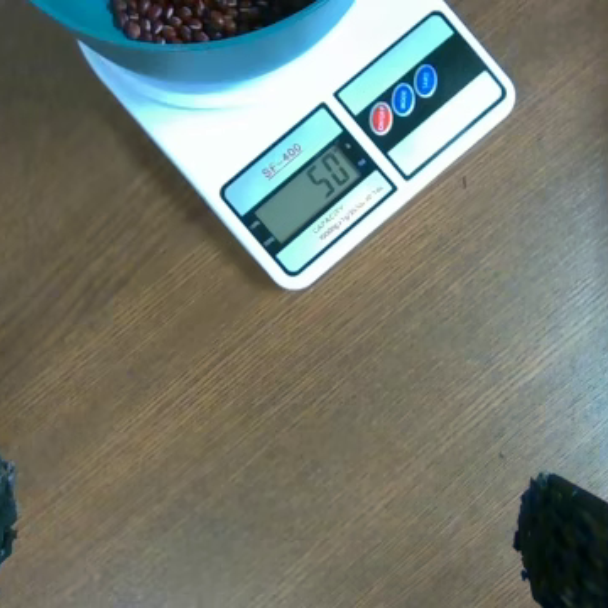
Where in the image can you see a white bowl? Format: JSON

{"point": null}

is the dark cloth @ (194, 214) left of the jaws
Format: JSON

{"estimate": null}

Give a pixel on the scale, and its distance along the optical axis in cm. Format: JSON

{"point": [323, 190], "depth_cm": 26.5}

